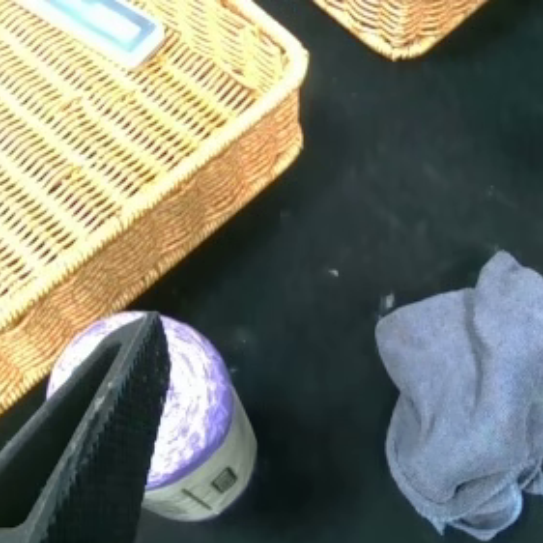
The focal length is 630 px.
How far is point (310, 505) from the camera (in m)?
0.306
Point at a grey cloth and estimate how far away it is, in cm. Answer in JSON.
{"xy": [472, 344], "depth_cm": 29.1}
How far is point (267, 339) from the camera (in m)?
0.335
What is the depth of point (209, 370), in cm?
21.4
